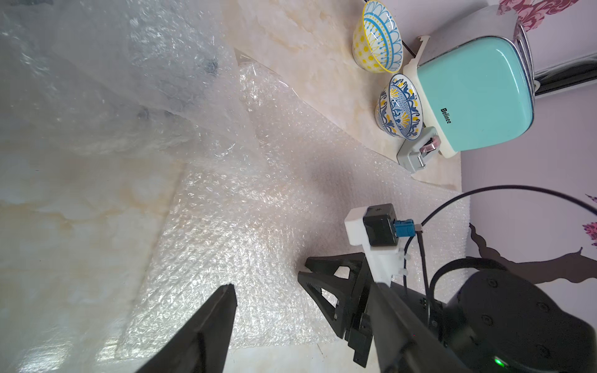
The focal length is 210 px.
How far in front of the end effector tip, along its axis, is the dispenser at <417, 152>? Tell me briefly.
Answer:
The approach-axis offset between the TCP and the dispenser at <417, 152> is 350 mm.
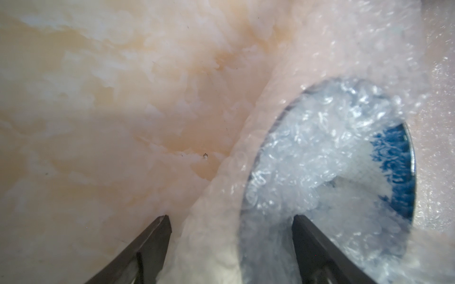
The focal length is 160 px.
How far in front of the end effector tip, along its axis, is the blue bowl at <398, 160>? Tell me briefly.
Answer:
The approach-axis offset between the TCP and the blue bowl at <398, 160> is 15 mm.
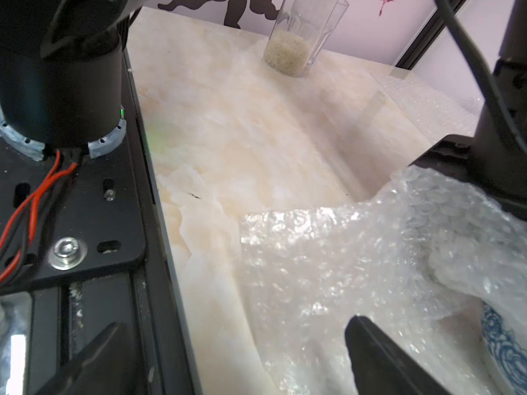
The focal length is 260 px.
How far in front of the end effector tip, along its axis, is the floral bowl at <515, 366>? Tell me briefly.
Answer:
The approach-axis offset between the TCP and the floral bowl at <515, 366> is 28 mm.
